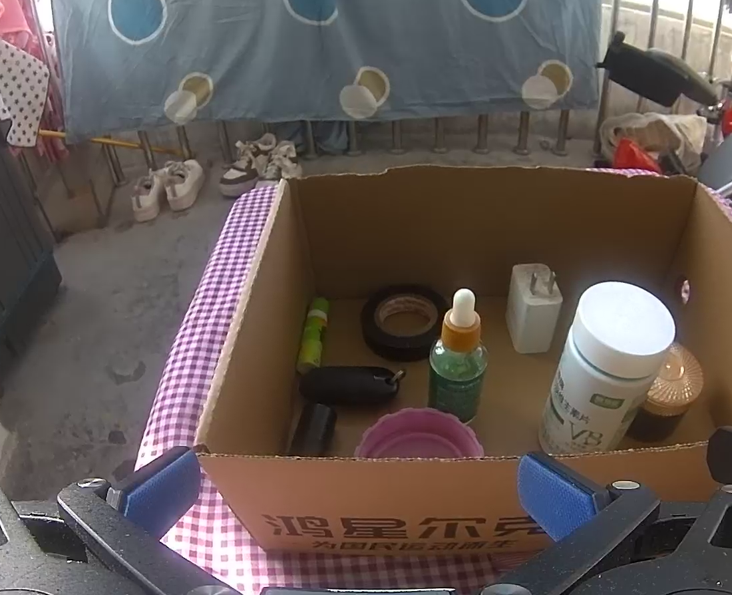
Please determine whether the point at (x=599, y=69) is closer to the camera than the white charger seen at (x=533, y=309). no
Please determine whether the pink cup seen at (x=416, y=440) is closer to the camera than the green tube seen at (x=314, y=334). yes
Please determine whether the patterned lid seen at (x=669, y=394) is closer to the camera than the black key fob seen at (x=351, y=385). yes
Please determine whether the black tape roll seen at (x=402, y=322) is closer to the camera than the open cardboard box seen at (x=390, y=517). no
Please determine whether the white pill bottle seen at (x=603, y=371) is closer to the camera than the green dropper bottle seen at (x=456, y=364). yes
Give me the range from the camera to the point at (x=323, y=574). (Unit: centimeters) 22.9 centimeters
